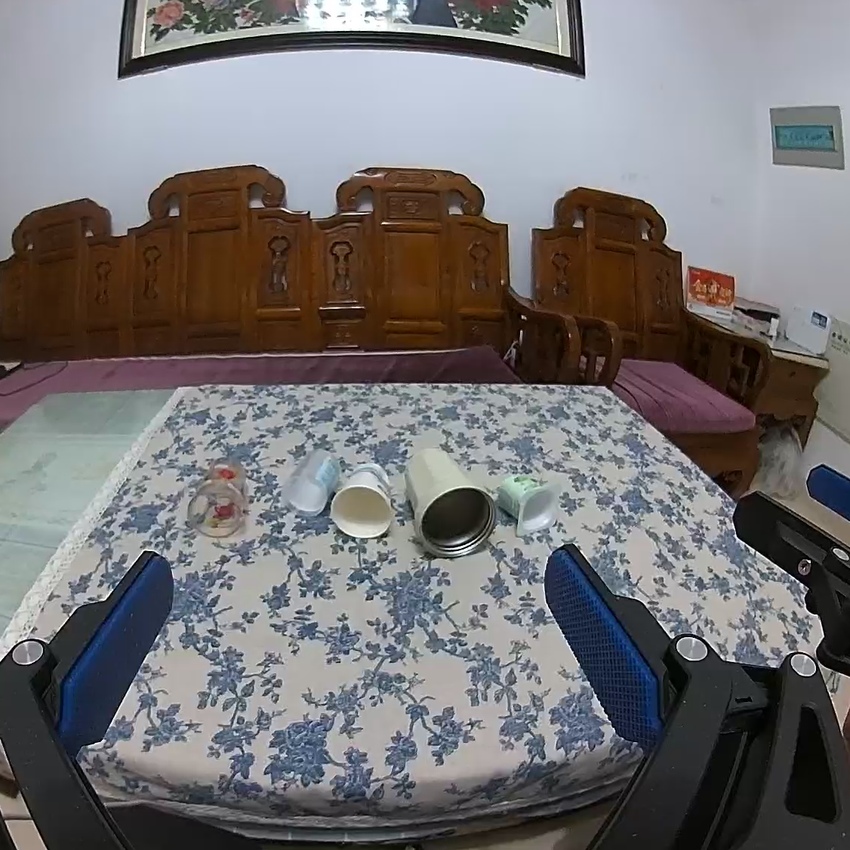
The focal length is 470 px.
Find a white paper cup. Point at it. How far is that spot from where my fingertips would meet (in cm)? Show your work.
Where the fingertips would meet: at (359, 542), depth: about 13.1 cm
White paper cup: at (362, 509), depth: about 53.4 cm
Forward = object depth - fingertip depth = 53.4 - 13.1 = 40.3 cm
Right of the fingertips: about 0.3 cm
Down from the fingertips: about 6.8 cm
Straight-line distance = sqrt(forward^2 + right^2 + down^2) = sqrt(40.3^2 + 0.3^2 + 6.8^2) = 40.9 cm
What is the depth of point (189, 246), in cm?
152.5
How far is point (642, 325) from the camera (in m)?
1.573
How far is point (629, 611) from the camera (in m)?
0.082
